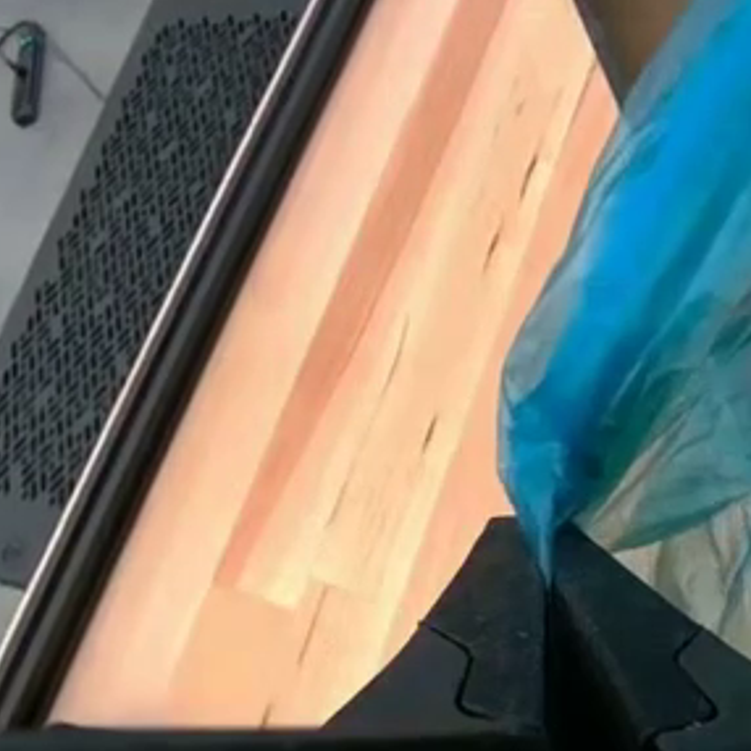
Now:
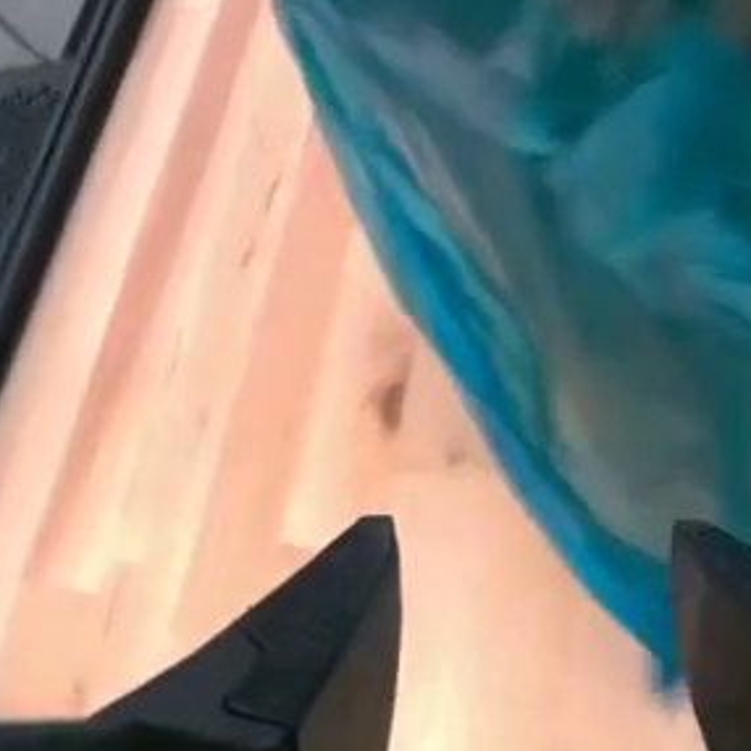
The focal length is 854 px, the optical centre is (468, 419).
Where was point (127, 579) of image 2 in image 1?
[328, 601]
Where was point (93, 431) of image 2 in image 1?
[303, 421]
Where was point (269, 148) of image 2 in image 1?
[531, 113]
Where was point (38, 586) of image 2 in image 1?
[228, 590]
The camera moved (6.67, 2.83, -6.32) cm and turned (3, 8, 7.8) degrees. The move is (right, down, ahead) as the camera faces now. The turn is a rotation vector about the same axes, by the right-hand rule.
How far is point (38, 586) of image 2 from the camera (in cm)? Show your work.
In image 1: (228, 590)
Lens distortion: small
Without the rotation = (228, 590) rotated by (-3, -8, -7.8) degrees = (120, 688)
Shift in y = 688 - 586 = 102 px
Pixels from centre = 688 - 419 = 269 px
Depth = (focal length * move down - pixels from centre * move ahead) / shift = (854 * 2.83 - 269 * (-6.32)) / 102 = (2416.82 - (-1700.08)) / 102 = 4116.9 / 102 = 40.4 cm
